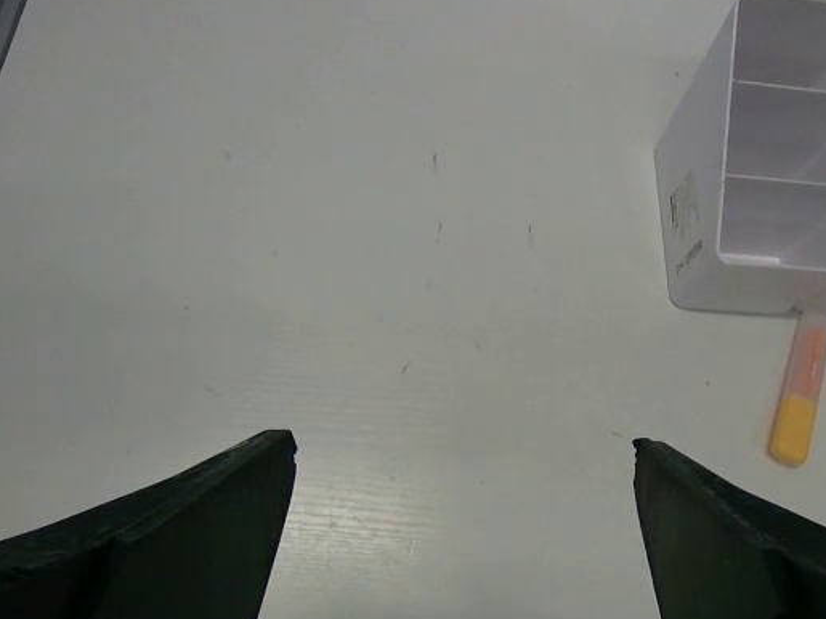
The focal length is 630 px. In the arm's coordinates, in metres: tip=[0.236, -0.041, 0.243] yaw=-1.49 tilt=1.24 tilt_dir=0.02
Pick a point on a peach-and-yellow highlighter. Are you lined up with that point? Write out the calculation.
Peach-and-yellow highlighter: at (801, 390)
Spot straight below the gripper: (407, 545)
Error right in the image ≈ 0.257 m
Error up in the image ≈ 0.104 m
Image right, in the arm's axes = (cos(yaw), sin(yaw)) = (cos(-1.49), sin(-1.49)) = (0.081, -0.997)
Image up, in the arm's axes = (-sin(yaw), cos(yaw)) = (0.997, 0.081)
Move = error right * image right + error up * image up = 0.257 * (0.081, -0.997) + 0.104 * (0.997, 0.081) = (0.125, -0.248) m
Target = tip + move = (0.236, -0.041) + (0.125, -0.248) = (0.361, -0.289) m
Distance to move = sqrt(0.125^2 + (-0.248)^2) = 0.278 m
Lined up (within 0.02 m)? 0.278 >= 0.02, so no
